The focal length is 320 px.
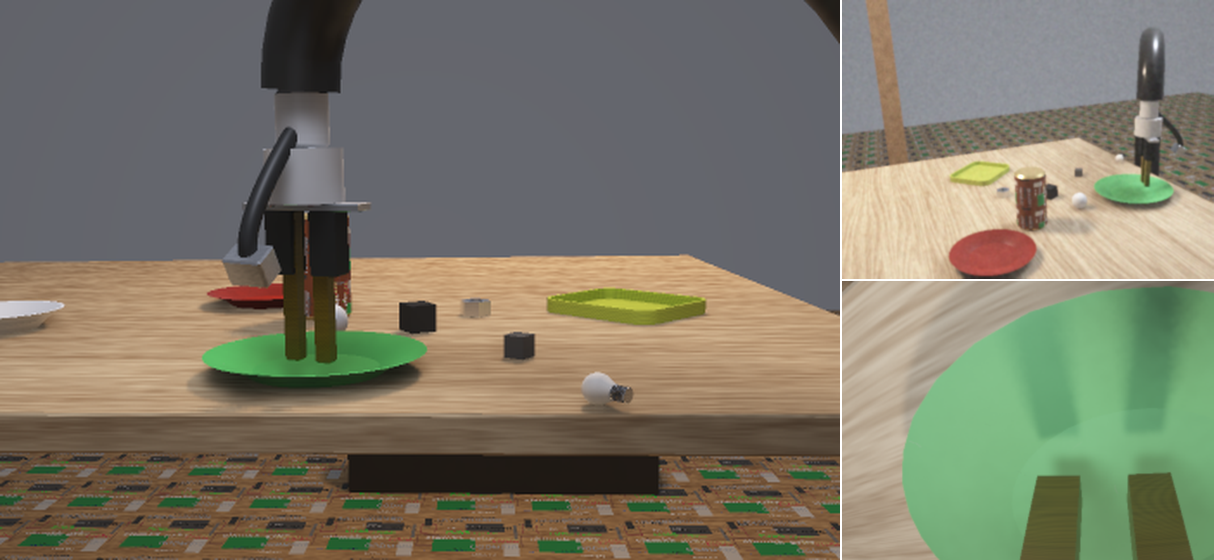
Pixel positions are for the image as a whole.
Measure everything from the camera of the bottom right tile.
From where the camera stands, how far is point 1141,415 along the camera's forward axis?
98 millimetres

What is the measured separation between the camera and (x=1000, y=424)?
101 mm

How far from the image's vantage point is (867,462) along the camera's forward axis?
14.1cm

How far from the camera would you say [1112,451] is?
0.108 meters

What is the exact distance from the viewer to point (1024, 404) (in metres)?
0.095

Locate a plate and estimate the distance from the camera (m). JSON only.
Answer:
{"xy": [1136, 410], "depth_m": 0.098}

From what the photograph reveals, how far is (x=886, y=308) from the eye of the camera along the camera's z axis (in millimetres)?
98

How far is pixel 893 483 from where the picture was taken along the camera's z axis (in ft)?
0.476
